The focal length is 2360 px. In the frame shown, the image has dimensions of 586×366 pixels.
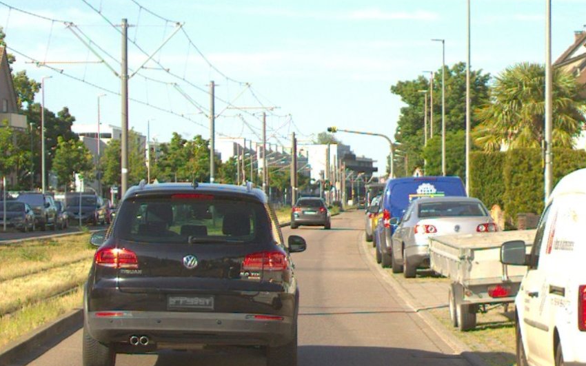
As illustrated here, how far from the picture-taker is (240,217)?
63.7 ft

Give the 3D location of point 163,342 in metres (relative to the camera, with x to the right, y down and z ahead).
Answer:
(-1.06, 1.30, 19.30)

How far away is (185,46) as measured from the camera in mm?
76436

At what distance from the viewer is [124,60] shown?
251ft

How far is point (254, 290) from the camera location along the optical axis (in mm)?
19195

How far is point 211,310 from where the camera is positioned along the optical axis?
755 inches

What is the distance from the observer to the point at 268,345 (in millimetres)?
19287

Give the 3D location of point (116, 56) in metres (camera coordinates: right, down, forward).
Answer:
(-5.67, -4.04, 76.27)

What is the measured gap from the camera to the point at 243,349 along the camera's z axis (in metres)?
19.2

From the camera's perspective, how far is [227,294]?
19106 millimetres

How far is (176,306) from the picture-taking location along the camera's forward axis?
62.1 ft

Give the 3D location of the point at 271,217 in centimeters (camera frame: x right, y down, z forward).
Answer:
(-17, 28, 1947)

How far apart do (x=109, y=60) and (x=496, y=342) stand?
52.1 metres

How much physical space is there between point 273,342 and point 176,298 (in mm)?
874
